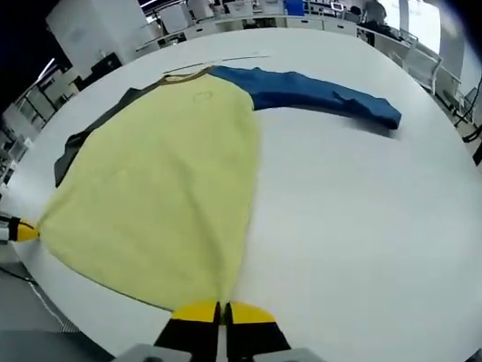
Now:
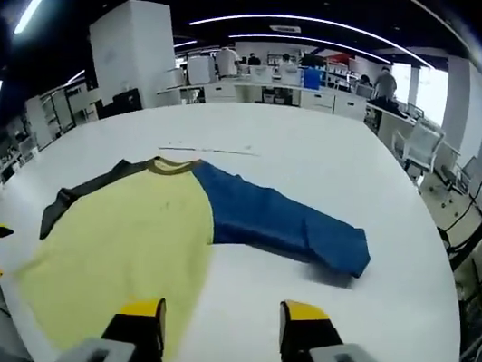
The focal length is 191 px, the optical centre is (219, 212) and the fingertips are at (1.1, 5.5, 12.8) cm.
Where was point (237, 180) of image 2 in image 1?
[257, 71]
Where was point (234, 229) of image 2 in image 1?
[272, 95]
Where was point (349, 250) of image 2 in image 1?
[380, 106]
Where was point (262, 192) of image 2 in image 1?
[285, 75]
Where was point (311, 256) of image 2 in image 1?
[351, 110]
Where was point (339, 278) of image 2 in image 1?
[379, 130]
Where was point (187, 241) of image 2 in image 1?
[228, 116]
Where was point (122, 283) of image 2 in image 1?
[172, 176]
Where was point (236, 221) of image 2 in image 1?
[272, 90]
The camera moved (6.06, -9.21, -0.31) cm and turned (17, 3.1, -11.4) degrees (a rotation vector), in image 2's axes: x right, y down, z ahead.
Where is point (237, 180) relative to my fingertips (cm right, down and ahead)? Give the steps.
In image 1: (257, 71)
Lens distortion: too large to triangulate
Depth by eye ≈ 34.3 cm
Right of the camera ≈ 3.4 cm
Down from the camera ≈ -6.0 cm
Offset = (right, down, depth) - fingertips = (3.4, -6.0, 34.3) - (1.1, 5.5, 12.8) = (2.3, -11.5, 21.5) cm
Between the fingers? no
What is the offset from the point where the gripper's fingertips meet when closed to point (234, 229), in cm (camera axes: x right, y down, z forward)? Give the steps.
In image 1: (272, 95)
Lens distortion: too large to triangulate
Depth by eye ≈ 25.1 cm
Right of the camera = (x - centre x) * depth / focal length = (234 - 219) * 25.1 / 191 = 2.0 cm
Down from the camera = (y - centre y) * depth / focal length = (229 - 212) * 25.1 / 191 = 2.2 cm
Offset = (right, down, depth) - fingertips = (2.0, 2.2, 25.1) - (1.1, 5.5, 12.8) = (0.9, -3.3, 12.3) cm
Between the fingers? no
